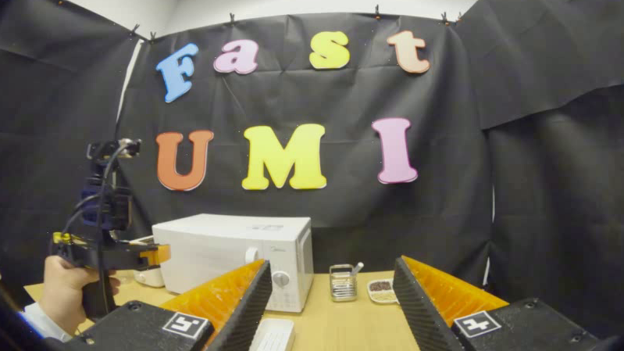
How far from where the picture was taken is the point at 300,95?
1067mm

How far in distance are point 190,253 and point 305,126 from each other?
28.97 inches

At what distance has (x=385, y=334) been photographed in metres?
0.431

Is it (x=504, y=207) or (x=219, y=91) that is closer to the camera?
(x=504, y=207)

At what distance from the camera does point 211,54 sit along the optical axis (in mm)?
1103

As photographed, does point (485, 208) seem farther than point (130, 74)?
No

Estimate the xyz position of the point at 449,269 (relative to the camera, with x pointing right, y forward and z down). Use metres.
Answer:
(0.591, 0.905, 0.475)

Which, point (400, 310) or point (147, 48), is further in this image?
point (147, 48)

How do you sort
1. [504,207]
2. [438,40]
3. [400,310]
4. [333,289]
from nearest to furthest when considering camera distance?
[400,310], [333,289], [504,207], [438,40]

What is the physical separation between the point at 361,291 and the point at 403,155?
61.2 cm

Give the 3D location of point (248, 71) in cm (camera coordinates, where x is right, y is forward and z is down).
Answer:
(-31.3, 109.1, -56.5)

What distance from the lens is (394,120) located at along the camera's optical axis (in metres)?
0.990

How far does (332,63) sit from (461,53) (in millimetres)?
670

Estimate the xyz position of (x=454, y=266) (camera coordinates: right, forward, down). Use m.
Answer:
(0.616, 0.901, 0.465)

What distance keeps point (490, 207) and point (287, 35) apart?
135.2cm

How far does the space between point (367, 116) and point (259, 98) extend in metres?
0.494

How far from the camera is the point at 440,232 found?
3.043 ft

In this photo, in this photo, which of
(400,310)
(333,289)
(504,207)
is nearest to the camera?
(400,310)

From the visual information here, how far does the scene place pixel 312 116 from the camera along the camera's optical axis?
1059 millimetres

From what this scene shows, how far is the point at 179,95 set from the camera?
1075 mm

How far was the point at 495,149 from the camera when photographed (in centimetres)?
84.2

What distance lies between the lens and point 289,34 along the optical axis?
43.01 inches

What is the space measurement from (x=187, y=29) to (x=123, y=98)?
24.14 inches
